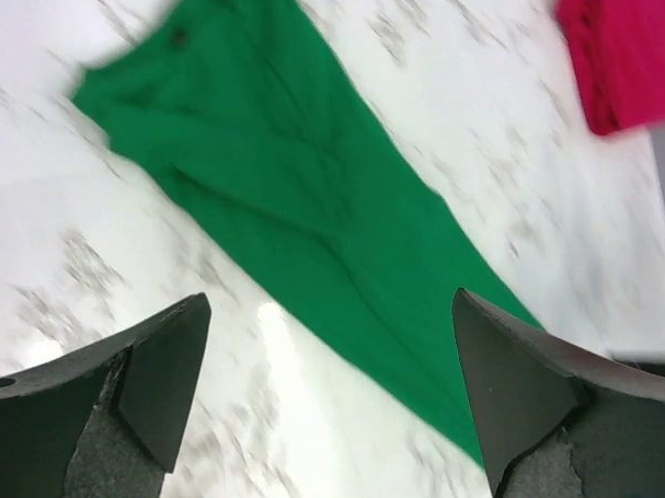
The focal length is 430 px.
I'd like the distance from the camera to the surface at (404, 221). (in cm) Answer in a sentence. The surface at (404, 221) has a depth from the camera of 40.4 cm.
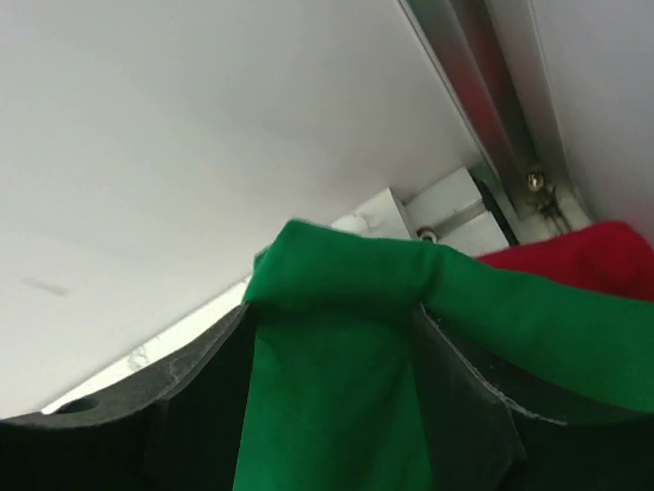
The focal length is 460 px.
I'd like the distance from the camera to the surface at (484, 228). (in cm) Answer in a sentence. The surface at (484, 228) has a depth from the camera of 22.3 cm.
